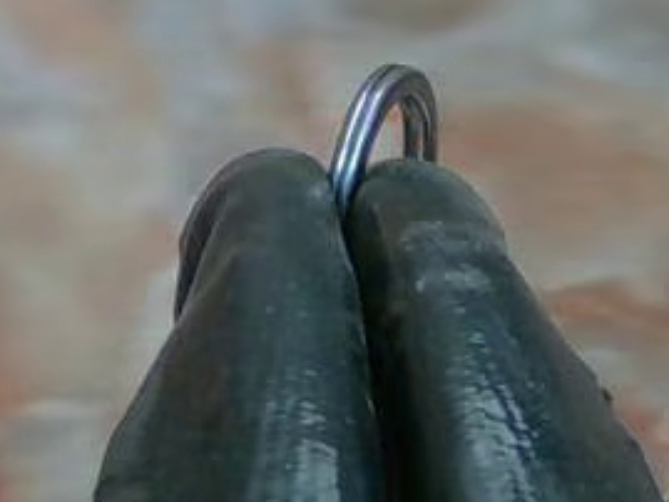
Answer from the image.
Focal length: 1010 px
Input: Please tell me the depth of the spot at pixel (128, 45) as seen from the camera. [cm] No need to be exact. Say it as you would aloud.
Output: Thirty-one centimetres
Input: Please tell me the depth of the spot at pixel (595, 242) as seen from the camera. [cm] No need to be exact. Say it as you would aloud.
Output: Forty-two centimetres
Input: Please tell me the depth of the spot at pixel (468, 41) as seen from the camera. [cm] No need to be exact. Say it as you would aloud.
Output: Thirty-four centimetres
Input: Please tell me the depth of the spot at pixel (595, 421) as seen from the camera. [cm] No need to be exact. Say it as you would aloud.
Output: Six centimetres
Input: Please tell me the depth of the spot at pixel (187, 326) as seen from the camera. [cm] No need to be exact. Say it as you would aloud.
Output: Seven centimetres
